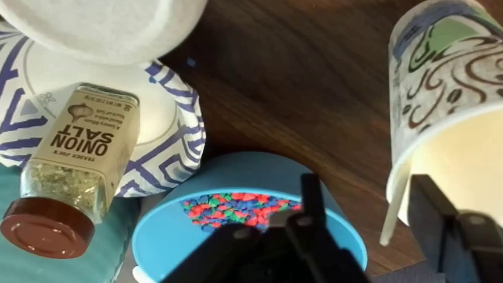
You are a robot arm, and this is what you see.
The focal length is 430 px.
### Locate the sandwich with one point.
Not in frame

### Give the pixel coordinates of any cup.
x=473, y=73

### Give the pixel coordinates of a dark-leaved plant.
Not in this picture

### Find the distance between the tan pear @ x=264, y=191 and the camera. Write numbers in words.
Not in the image

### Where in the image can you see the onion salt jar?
x=81, y=165

